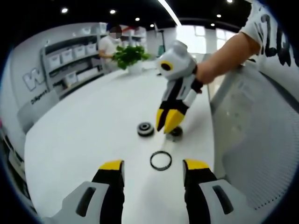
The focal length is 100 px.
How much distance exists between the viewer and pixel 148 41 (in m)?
4.123

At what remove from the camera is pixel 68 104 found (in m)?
0.539

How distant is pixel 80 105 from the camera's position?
468 mm

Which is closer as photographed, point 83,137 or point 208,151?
point 208,151

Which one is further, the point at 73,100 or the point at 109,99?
the point at 73,100

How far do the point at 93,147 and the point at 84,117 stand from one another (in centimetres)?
19.3

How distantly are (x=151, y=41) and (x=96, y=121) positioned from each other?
208.52 inches

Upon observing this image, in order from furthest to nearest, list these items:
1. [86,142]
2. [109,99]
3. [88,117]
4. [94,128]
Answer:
1. [109,99]
2. [88,117]
3. [94,128]
4. [86,142]

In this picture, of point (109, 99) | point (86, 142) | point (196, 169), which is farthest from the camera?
point (109, 99)

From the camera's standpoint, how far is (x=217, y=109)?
0.309 m

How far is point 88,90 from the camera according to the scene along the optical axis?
713 millimetres

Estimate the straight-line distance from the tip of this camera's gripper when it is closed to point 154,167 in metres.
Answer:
0.072

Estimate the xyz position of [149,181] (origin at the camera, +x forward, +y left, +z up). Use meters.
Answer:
(0.151, 0.005, -0.121)

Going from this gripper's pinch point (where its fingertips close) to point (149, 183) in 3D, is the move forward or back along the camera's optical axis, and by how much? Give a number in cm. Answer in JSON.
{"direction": "forward", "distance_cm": 3.2}

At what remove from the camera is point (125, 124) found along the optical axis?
292 millimetres

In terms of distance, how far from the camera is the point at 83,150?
0.214 meters

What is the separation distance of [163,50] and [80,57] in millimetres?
1815

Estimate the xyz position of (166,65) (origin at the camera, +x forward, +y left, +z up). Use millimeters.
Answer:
(188, -31, 103)

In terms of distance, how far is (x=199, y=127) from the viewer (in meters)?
0.246

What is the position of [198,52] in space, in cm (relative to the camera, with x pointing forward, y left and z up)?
(380.4, -230.8, 304.3)

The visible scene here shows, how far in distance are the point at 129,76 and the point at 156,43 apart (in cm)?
454.0

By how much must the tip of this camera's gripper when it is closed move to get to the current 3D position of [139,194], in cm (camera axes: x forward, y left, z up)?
(1.5, 2.5, -8.0)

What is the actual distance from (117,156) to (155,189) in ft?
0.368

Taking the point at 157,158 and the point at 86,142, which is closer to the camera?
the point at 157,158

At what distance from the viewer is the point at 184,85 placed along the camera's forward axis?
186 millimetres

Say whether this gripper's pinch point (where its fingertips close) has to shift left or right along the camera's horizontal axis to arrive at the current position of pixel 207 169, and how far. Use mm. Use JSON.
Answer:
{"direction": "right", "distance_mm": 48}

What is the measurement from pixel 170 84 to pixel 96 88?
0.679 metres
